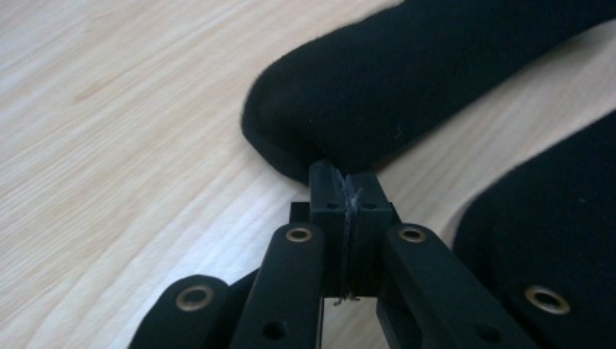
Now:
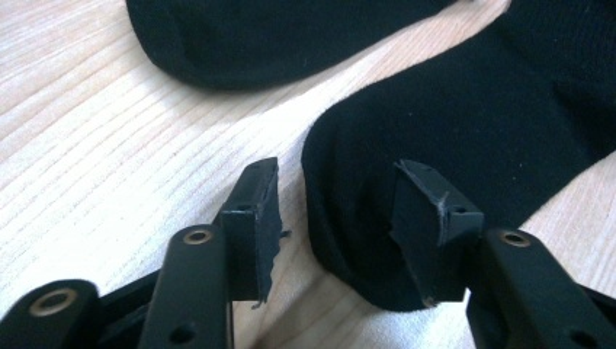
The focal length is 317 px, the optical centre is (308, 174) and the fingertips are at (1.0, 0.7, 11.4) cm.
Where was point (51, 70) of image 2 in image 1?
[203, 176]
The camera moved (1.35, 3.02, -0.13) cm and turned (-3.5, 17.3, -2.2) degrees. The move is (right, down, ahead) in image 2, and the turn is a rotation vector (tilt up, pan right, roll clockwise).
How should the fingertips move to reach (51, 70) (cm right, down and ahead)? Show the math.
Same point in image 1: (203, 176)
Lens distortion: small
Without the rotation = (203, 176) rotated by (3.5, -17.3, 2.2) degrees = (81, 148)
Parallax in y = 148 - 70 = 78 px
Pixels from centre = 148 - 174 = -26 px
Depth = (focal length * move down - pixels from centre * move ahead) / parallax = (317 * 3.02 - (-26) * (-0.13)) / 78 = (957.34 - 3.38) / 78 = 953.96 / 78 = 12.2 cm
Right of the camera = (x - centre x) * depth / focal length = (51 - 308) * 12.2 / 317 = -9.9 cm
Down from the camera = (y - centre y) * depth / focal length = (70 - 174) * 12.2 / 317 = -4.0 cm
From the fingertips = (right, down, depth) - fingertips = (-9.9, -4.0, 12.2) - (1.0, 0.7, 11.4) = (-10.9, -4.7, 0.8) cm
Between the fingers? no
